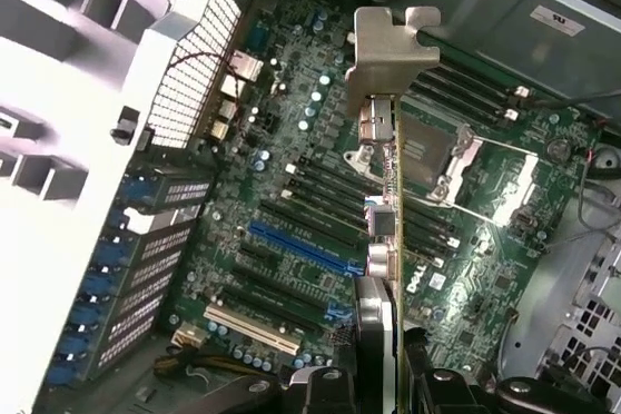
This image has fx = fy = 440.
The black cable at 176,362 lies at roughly 322 mm from the camera.
